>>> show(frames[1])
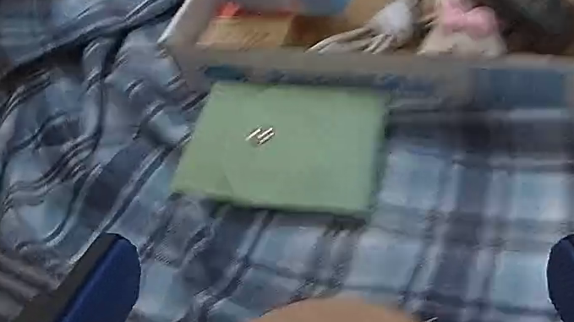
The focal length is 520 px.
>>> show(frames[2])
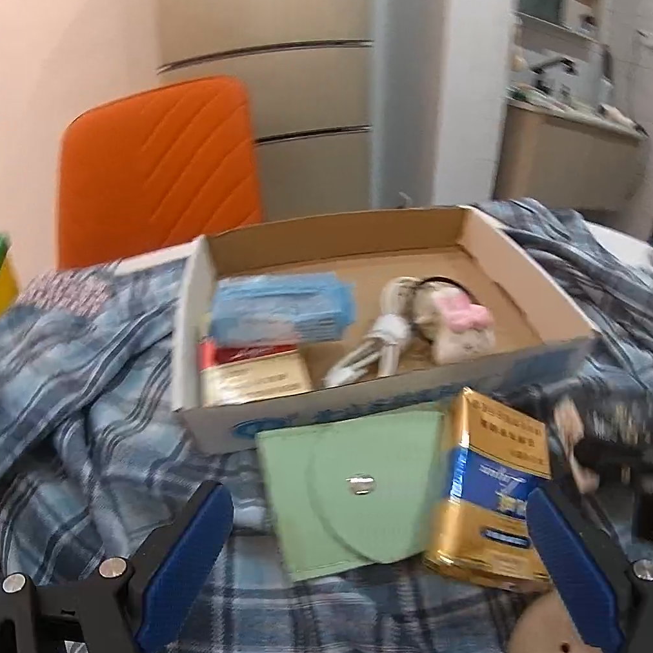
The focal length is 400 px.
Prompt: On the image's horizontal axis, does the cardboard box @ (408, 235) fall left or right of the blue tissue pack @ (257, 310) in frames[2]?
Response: right

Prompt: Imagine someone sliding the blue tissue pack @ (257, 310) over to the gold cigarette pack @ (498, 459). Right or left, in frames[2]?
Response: right

